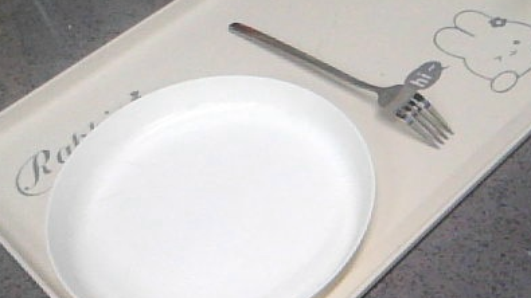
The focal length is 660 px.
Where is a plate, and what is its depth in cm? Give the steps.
Pixel: (210, 208)
Edges: (47, 220), (374, 194)
Span in pixels = √((374 − 47)² + (220 − 194)²) = 328 px
True span ≈ 18.0 cm
Distance from the camera = focal length × true span ÷ span in pixels = 660 × 18.0 ÷ 328 = 36.2 cm
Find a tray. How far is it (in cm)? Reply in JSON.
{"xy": [440, 20], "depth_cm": 46.0}
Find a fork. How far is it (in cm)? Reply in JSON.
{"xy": [401, 101], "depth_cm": 39.8}
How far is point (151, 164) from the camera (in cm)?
40.4
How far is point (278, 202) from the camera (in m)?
0.38
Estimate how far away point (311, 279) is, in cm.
34.2
